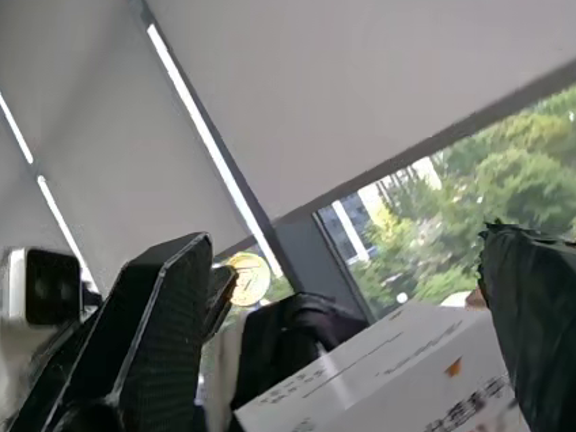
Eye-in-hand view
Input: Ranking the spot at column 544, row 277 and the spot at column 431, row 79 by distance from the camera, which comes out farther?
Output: The spot at column 431, row 79
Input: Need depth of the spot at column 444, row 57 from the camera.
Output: 76 cm
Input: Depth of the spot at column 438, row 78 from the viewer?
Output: 78 cm
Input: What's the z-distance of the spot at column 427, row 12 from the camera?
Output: 76 cm
